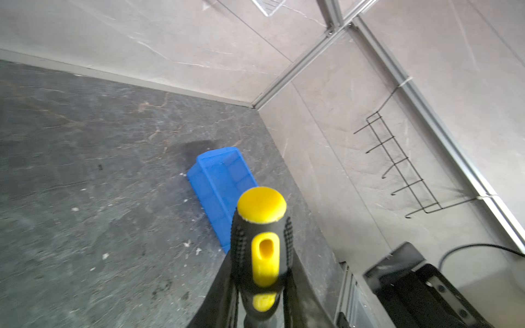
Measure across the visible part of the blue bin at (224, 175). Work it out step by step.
Actual size ≈ 13.7 cm
Edges: (203, 208), (256, 182)
Apparent size = √((256 − 203)² + (208 − 182)²) = 59 px
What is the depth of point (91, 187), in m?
0.264
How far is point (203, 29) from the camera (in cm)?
42.5
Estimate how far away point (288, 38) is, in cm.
60.8
